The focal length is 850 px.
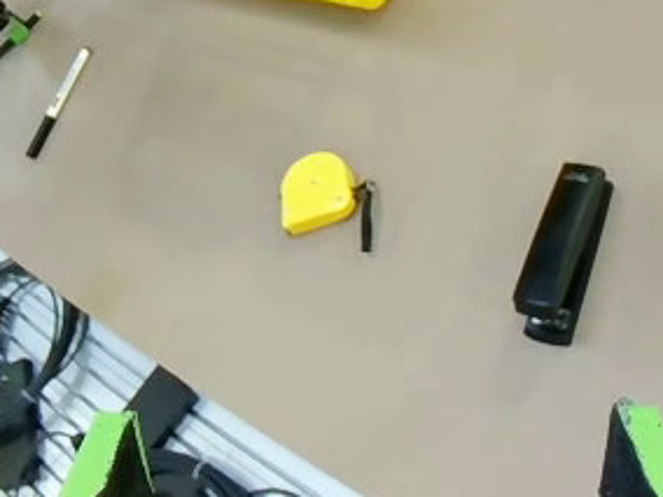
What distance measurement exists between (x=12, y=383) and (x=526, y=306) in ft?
2.180

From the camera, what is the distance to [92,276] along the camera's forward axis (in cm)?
76.1

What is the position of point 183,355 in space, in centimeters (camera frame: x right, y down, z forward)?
(-12.1, 8.9, 68.0)

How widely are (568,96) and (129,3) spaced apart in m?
0.524

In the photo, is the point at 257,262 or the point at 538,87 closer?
the point at 538,87

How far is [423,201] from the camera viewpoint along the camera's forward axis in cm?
63.2

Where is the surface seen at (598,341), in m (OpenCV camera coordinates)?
(0.174, 0.063, 0.531)

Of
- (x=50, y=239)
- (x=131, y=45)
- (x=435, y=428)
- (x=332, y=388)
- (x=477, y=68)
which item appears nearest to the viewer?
(x=435, y=428)

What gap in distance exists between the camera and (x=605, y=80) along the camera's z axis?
1.961 ft

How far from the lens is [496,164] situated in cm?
61.5

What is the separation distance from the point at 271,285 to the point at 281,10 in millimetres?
281

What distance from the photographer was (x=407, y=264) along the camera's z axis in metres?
0.617

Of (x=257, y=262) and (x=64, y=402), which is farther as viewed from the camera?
(x=64, y=402)

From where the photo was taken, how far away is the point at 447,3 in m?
0.693

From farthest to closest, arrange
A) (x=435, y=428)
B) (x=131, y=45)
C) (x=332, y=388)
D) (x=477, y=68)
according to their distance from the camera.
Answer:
(x=131, y=45)
(x=477, y=68)
(x=332, y=388)
(x=435, y=428)

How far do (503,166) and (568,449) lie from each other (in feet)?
0.702

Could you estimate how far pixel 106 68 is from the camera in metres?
0.871

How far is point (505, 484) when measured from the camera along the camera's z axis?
0.525m

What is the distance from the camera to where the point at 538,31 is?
0.640 m

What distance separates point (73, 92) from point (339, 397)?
0.489 meters

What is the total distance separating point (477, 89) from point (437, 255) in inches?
5.52

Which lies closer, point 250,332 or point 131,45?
point 250,332

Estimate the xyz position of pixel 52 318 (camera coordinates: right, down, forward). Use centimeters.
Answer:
(-33.1, 8.7, 96.6)
